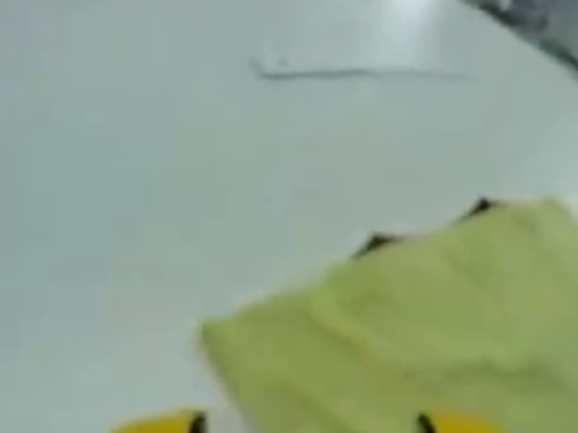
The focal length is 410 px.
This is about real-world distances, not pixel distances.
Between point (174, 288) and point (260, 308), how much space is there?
2.05 inches

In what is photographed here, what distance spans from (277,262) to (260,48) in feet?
1.02

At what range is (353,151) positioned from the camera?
34.6 cm

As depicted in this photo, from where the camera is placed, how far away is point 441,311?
0.780 feet

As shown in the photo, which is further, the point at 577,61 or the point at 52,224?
the point at 577,61

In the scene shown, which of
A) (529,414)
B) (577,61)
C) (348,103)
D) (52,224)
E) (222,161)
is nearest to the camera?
(529,414)

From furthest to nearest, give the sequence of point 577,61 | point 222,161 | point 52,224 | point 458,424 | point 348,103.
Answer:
point 577,61 → point 348,103 → point 222,161 → point 52,224 → point 458,424

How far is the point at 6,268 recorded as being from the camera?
0.704 feet

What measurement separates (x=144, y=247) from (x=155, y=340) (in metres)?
0.07

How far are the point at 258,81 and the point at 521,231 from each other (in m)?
0.29

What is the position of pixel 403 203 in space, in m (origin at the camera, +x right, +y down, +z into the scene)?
(0.090, -0.011, 0.312)

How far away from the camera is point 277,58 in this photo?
44.8 cm

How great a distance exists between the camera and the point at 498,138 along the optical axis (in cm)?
42.1

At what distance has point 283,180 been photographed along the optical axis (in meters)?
0.31

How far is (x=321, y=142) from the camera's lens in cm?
34.8

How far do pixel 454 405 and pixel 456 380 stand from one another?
0.02 meters

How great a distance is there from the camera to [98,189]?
0.27 m

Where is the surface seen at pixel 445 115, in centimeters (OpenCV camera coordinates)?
(17.5, -11.7, 42.7)

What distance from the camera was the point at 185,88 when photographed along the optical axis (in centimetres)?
37.6

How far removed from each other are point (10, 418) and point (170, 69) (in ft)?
1.17

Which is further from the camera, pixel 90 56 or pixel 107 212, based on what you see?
pixel 90 56

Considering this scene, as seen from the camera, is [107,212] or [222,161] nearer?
[107,212]

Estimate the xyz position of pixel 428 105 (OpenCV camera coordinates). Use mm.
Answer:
(157, -129, 435)
